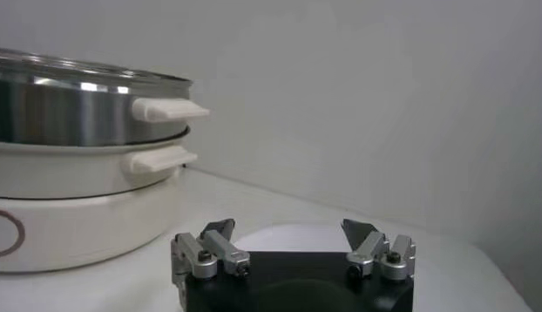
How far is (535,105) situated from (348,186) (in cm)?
33.7

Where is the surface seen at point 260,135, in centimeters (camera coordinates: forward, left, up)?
(64.2, 2.2, 4.5)

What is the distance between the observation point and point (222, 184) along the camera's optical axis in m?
0.647

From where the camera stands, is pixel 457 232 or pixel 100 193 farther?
pixel 457 232

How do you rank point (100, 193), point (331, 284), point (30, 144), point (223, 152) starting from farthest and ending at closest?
point (223, 152), point (100, 193), point (30, 144), point (331, 284)

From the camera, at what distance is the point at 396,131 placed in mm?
543

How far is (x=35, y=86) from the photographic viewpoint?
0.831ft

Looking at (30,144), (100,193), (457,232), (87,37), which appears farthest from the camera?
(87,37)

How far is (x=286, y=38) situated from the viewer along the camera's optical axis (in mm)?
593

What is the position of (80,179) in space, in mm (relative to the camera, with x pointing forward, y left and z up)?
(292, 192, -24)

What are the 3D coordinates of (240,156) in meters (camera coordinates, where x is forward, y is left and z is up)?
(0.670, 0.071, -0.001)

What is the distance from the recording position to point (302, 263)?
15.7 cm

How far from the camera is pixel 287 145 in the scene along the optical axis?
624 millimetres

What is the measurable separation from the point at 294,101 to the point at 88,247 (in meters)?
0.436

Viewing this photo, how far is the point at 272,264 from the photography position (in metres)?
0.158

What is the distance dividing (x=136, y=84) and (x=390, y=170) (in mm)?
467

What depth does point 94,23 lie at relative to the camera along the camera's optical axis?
2.457ft

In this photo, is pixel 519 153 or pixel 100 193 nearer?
pixel 100 193

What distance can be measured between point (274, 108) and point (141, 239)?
1.215 feet

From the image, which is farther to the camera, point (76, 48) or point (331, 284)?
point (76, 48)

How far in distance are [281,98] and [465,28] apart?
344 mm

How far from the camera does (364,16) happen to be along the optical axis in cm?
52.2

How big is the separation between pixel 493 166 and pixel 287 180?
1.271 ft
